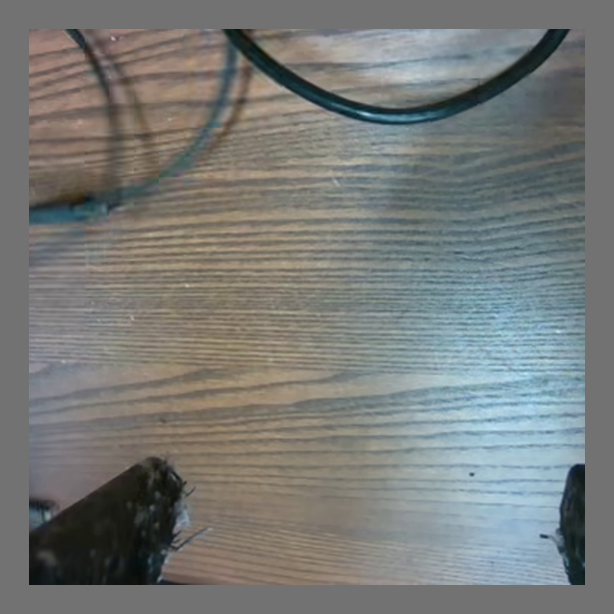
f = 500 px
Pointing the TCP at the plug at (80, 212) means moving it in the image up.
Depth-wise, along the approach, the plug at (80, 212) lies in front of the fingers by 145 millimeters.
